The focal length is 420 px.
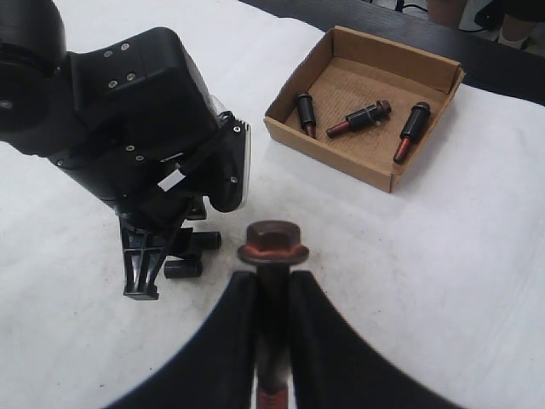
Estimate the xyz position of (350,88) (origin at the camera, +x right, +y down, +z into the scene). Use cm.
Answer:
(9.3, -11.6, 49.6)

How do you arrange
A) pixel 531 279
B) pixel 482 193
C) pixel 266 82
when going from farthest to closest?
pixel 266 82 → pixel 482 193 → pixel 531 279

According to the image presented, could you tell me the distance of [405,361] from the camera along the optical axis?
1.160 feet

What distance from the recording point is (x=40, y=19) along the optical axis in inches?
8.19

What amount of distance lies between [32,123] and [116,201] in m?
0.085

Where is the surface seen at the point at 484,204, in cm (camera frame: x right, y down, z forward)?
(20.4, 1.8, 40.4)

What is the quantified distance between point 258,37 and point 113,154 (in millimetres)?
368

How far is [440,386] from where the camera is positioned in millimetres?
341

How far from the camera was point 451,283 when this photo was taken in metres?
0.376

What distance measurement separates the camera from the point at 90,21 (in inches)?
25.38

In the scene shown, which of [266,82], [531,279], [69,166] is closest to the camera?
[69,166]

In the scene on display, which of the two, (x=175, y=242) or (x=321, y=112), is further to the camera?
(x=321, y=112)

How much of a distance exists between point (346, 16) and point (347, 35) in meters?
0.084

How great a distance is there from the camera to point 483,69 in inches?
18.71

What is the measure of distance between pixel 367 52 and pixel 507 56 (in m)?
0.156

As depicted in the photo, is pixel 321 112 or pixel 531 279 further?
pixel 321 112

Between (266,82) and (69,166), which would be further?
(266,82)

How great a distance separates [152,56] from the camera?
0.744 ft

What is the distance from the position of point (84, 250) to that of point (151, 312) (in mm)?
111

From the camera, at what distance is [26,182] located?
517 millimetres

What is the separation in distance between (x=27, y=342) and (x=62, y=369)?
5.2 cm

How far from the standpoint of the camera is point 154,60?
0.225m

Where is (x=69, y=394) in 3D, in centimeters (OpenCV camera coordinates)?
(-18.8, 19.3, 38.9)
